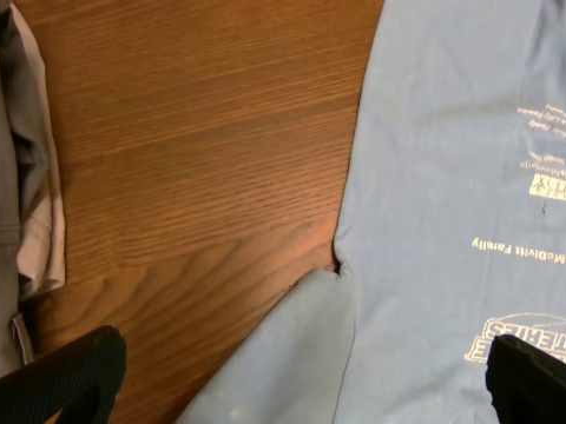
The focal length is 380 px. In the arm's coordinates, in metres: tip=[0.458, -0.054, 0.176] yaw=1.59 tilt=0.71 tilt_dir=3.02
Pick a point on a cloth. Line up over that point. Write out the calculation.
Cloth: pixel (511, 231)
Spot straight below the gripper: (277, 321)
Gap right in the image ~ 0.185 m
Gap up in the image ~ 0.070 m
Image right, in the arm's axes = (cos(yaw), sin(yaw)) = (cos(1.59), sin(1.59)) = (-0.019, 1.000)
Image up, in the arm's axes = (-sin(yaw), cos(yaw)) = (-1.000, -0.019)
Move = gap right * image right + gap up * image up = 0.185 * (-0.019, 1.000) + 0.070 * (-1.000, -0.019) = (-0.074, 0.184) m
Target = tip + move = (0.458, -0.054) + (-0.074, 0.184) = (0.384, 0.130) m
Length of the move = sqrt((-0.074)**2 + 0.184**2) = 0.198 m
Lined up to begin with (within 0.02 m)? 0.198 >= 0.02, so no
